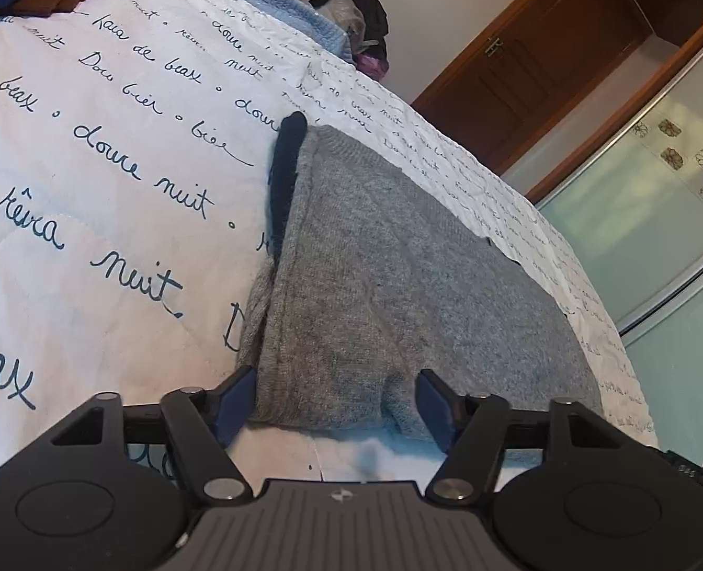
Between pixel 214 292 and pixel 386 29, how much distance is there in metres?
2.27

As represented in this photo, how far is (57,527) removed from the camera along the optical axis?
37 mm

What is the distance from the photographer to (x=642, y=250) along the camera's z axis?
43.18 inches

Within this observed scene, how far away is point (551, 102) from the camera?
2327 mm

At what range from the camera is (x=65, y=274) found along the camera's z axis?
12.5 cm

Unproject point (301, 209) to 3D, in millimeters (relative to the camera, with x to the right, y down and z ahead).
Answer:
(-27, -41, 209)

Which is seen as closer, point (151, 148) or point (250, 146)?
point (151, 148)

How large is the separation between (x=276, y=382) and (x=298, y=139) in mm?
179

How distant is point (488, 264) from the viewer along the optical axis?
1.254 feet

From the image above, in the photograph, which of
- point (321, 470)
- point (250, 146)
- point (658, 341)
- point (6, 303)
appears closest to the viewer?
point (6, 303)

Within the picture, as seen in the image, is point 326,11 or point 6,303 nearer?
point 6,303

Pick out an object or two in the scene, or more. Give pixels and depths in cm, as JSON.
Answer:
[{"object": "bedspread", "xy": [83, 227], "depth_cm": 14.1}, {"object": "grey sweater", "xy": [397, 300], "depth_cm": 21.8}]

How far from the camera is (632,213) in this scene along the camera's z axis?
46.58 inches

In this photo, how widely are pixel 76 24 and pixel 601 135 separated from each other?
6.042 feet

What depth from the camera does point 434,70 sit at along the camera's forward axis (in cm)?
223.2

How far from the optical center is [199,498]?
0.06 metres

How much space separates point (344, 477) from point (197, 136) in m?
0.22

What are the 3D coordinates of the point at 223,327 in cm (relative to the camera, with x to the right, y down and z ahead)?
(-5.7, 1.8, 16.5)
